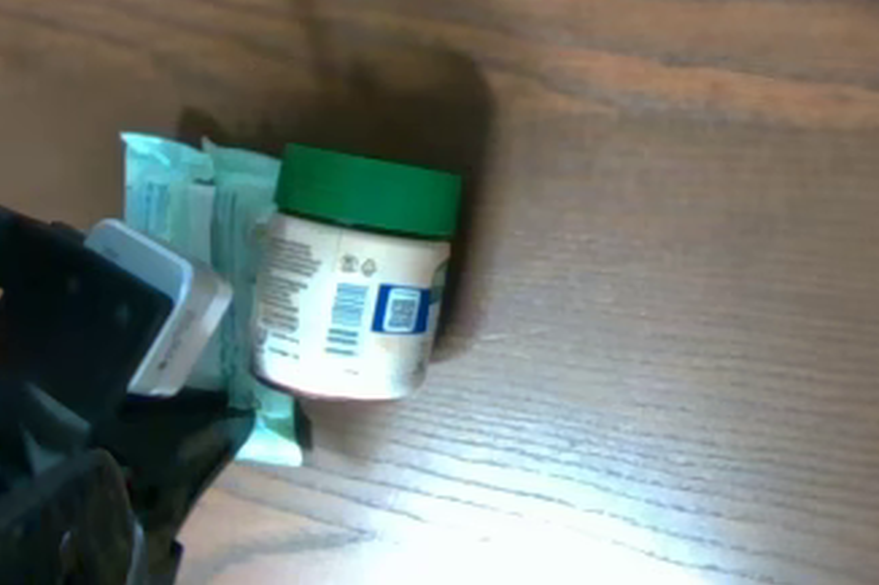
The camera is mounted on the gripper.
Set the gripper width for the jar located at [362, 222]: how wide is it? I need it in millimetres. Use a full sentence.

In reality, the jar located at [362, 222] is 62 millimetres wide.

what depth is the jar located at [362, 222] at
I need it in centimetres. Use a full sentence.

The estimated depth of the jar located at [362, 222] from the camera is 29.5 centimetres.

